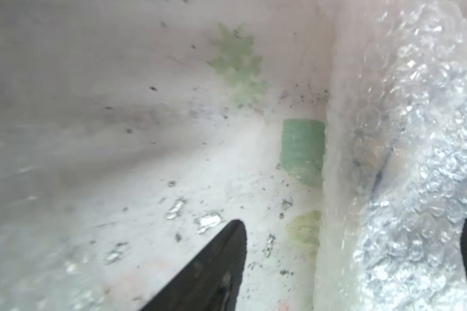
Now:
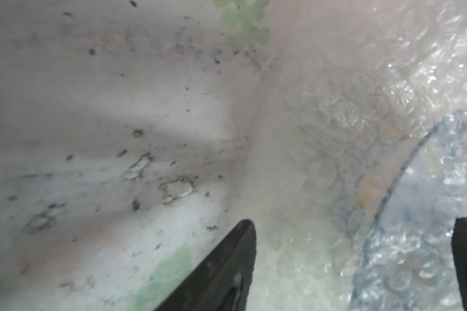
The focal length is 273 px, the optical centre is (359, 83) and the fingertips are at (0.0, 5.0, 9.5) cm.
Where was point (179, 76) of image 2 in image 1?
[196, 135]
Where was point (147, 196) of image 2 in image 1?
[185, 229]
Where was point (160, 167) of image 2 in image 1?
[192, 206]
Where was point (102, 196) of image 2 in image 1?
[152, 233]
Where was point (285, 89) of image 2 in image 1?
[288, 127]
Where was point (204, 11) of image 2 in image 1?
[208, 80]
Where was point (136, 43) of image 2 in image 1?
[160, 118]
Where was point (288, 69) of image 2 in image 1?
[289, 110]
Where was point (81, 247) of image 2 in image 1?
[144, 271]
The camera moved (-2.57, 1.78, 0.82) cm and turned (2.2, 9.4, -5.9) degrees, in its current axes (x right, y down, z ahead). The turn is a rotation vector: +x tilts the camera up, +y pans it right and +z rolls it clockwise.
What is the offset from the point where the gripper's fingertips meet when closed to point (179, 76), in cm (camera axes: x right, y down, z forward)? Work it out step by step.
Same point in image 1: (196, 135)
Lens distortion: small
With the camera's turn undone = (196, 135) rotated by (-2.2, -9.4, 5.9) degrees = (120, 131)
Parallax in x = 120 − 179 = -59 px
Pixels from centre = 120 − 359 = -239 px
Depth = (focal length × move right − pixels from centre × move ahead) / parallax = (273 × (-2.57) − (-239) × 0.82) / (-59) = (-701.61 − (-195.98)) / (-59) = -505.63 / (-59) = 8.6 cm
Right of the camera = (x − centre x) × depth / focal length = (179 − 359) × 8.6 / 273 = -5.7 cm
Down from the camera = (y − centre y) × depth / focal length = (76 − 83) × 8.6 / 273 = -0.2 cm
From the fingertips = (right, down, depth) − fingertips = (-5.7, -0.2, 8.6) − (0.0, 5.0, 9.5) = (-5.7, -5.2, -0.9) cm
If I closed now, would that point be between the fingertips? no
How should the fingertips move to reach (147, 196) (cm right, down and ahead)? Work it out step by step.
Same point in image 1: (185, 229)
Lens distortion: small
With the camera's turn undone = (185, 229) rotated by (-2.2, -9.4, 5.9) degrees = (91, 240)
Parallax in x = 91 − 147 = -56 px
Pixels from centre = 91 − 359 = -268 px
Depth = (focal length × move right − pixels from centre × move ahead) / parallax = (273 × (-2.57) − (-268) × 0.82) / (-56) = (-701.61 − (-219.76)) / (-56) = -481.85 / (-56) = 8.6 cm
Right of the camera ≈ -6.7 cm
Down from the camera ≈ 3.4 cm
From the fingertips = (right, down, depth) − fingertips = (-6.7, 3.4, 8.6) − (0.0, 5.0, 9.5) = (-6.7, -1.6, -0.9) cm
If I closed now, would that point be between the fingertips? no
